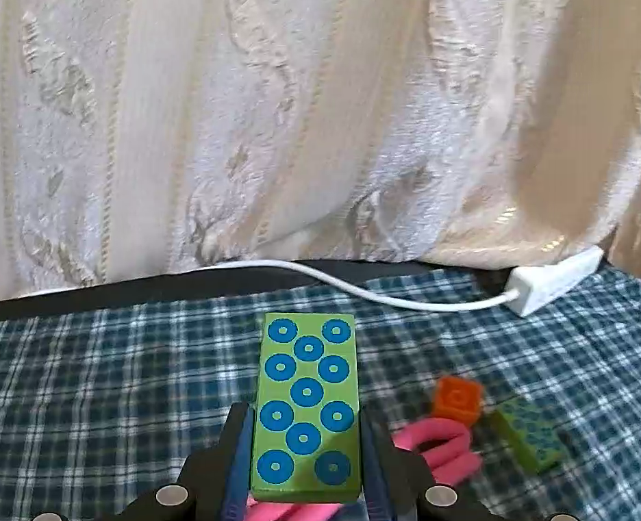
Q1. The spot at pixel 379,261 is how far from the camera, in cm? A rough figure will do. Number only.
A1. 44

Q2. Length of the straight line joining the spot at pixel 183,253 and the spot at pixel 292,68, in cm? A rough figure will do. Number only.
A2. 20

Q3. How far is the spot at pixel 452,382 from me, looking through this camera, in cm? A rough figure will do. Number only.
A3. 29

